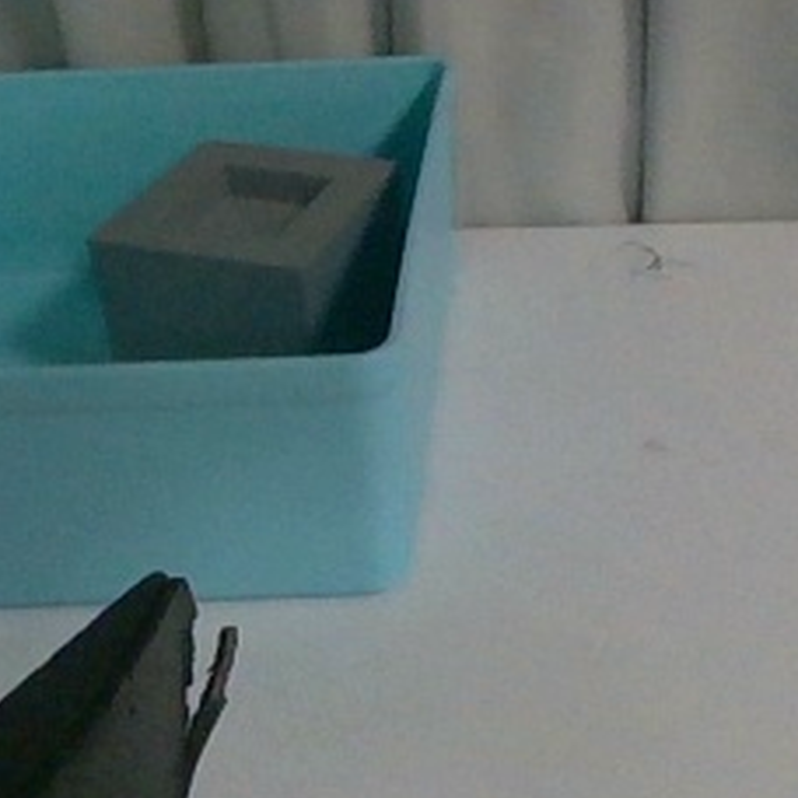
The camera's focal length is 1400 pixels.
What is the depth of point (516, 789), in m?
0.406
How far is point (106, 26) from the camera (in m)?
0.623
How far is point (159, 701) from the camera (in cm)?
9.2
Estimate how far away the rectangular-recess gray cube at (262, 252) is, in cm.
51.6
